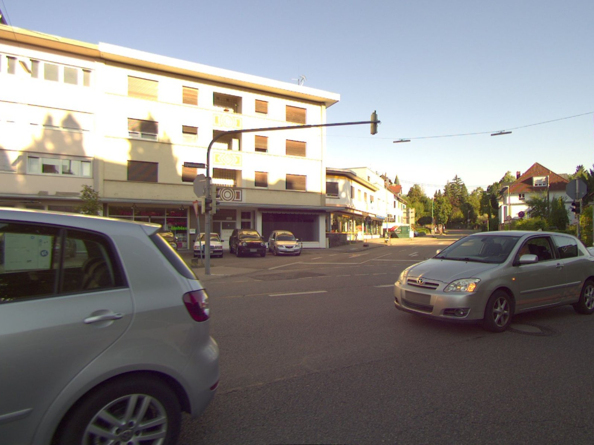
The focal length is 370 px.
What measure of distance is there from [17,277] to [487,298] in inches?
214

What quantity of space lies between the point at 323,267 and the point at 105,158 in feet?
57.5

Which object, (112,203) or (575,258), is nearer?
(575,258)

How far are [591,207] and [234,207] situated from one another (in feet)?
93.3

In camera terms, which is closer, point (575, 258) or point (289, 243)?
point (575, 258)

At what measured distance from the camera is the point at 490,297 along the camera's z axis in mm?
5108

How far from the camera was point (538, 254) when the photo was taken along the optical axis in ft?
20.3

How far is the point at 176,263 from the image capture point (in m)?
2.43

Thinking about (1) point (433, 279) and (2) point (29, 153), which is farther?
(2) point (29, 153)

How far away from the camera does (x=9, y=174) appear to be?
22230 millimetres

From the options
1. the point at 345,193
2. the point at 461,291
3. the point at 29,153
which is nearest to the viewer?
the point at 461,291

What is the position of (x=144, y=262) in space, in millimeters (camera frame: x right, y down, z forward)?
(-946, 240, 2325)

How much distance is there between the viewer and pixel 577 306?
20.8 ft

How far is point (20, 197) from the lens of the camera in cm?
2153

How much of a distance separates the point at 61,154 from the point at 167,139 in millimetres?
6410

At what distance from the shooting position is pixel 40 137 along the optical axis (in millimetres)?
22938

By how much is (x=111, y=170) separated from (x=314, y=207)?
15303 millimetres

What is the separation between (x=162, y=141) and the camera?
26.0m

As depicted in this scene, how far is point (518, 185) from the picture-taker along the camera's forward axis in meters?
73.6

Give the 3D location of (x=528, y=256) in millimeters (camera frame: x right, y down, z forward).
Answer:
(3527, 499, 5410)

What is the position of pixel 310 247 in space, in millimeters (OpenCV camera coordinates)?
(1136, 1877, 28611)

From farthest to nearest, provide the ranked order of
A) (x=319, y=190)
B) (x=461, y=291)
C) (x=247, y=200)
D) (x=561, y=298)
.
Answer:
(x=319, y=190), (x=247, y=200), (x=561, y=298), (x=461, y=291)

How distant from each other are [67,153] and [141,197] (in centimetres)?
506
